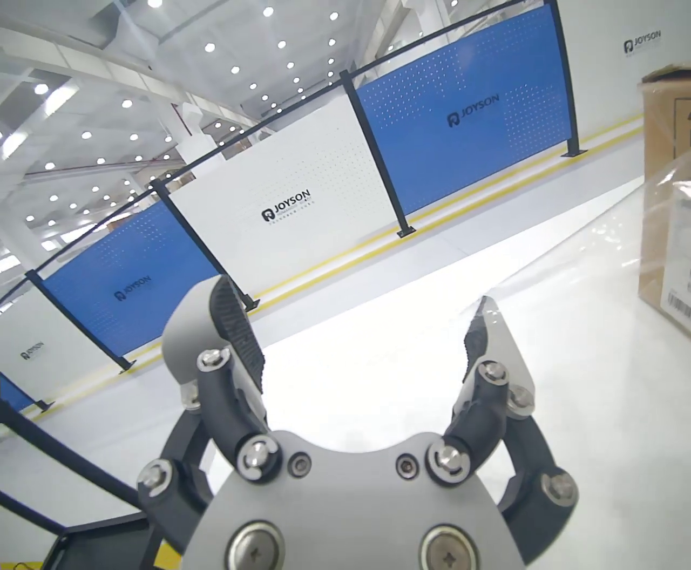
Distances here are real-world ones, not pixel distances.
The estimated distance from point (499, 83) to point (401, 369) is 2.27 m.
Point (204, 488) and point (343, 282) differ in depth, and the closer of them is point (204, 488).
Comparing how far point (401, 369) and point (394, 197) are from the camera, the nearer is point (401, 369).
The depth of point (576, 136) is 1.84 m.
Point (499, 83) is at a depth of 1.69 m.
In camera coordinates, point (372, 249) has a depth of 2.07 m.
